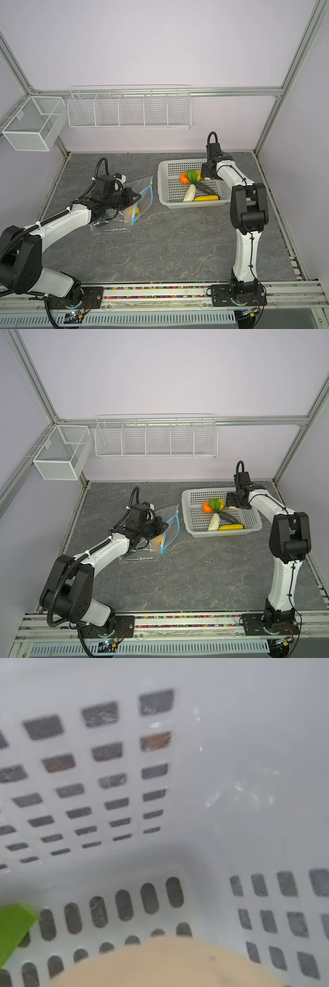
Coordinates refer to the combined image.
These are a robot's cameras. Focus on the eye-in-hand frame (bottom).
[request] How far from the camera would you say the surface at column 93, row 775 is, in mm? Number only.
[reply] 98
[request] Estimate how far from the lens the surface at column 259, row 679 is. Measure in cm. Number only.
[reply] 7.9
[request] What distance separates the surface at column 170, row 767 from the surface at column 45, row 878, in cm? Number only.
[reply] 7.3
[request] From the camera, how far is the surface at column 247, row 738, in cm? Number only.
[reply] 9.6
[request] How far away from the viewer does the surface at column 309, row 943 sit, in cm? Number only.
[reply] 12.1
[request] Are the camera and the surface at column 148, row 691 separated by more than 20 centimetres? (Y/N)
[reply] N
